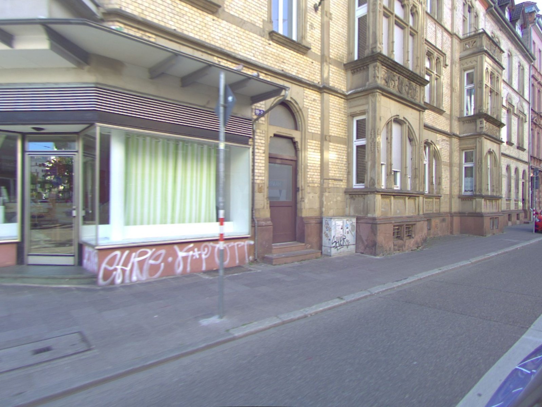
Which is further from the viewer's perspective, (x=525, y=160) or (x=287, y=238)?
(x=525, y=160)

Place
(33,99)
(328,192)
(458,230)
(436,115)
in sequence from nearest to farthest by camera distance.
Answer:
(33,99) → (328,192) → (436,115) → (458,230)

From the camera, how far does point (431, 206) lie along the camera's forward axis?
14.9m

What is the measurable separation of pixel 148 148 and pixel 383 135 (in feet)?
22.8

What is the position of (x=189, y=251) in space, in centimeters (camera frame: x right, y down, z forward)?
(-162, 91, 667)

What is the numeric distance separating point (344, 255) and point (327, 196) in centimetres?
168

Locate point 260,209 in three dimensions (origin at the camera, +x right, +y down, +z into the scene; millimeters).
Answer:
(-266, 146, 8097)

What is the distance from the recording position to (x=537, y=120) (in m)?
28.2

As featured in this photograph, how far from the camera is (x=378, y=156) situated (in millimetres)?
9630

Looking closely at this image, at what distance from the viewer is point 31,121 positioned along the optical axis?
5437 mm

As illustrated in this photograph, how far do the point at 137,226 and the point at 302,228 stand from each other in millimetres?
4397

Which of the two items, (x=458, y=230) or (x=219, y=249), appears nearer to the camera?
(x=219, y=249)

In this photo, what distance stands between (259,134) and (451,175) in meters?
11.9

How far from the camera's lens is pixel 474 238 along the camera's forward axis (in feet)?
45.7

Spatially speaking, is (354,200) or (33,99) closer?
(33,99)

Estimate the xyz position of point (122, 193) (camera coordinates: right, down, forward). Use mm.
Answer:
(-2731, -177, 6049)

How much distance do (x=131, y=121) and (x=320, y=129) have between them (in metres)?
5.38

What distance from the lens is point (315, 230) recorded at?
934cm

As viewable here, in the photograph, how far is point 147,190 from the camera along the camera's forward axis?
673cm

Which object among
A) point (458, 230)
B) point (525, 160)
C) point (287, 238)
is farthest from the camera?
point (525, 160)

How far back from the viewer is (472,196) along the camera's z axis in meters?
16.4

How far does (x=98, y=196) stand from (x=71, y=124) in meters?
1.43

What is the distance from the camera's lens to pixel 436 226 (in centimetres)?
1489
